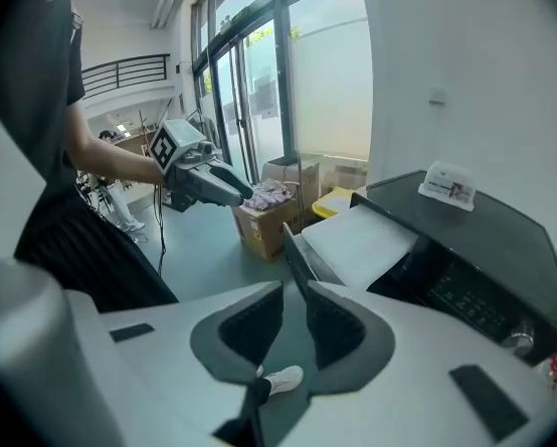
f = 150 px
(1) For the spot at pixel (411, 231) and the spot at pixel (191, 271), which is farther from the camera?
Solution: spot at pixel (191, 271)
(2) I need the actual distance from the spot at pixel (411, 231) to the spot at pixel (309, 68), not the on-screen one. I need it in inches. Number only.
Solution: 63.7
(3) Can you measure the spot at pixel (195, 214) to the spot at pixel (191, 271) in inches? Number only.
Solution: 40.9
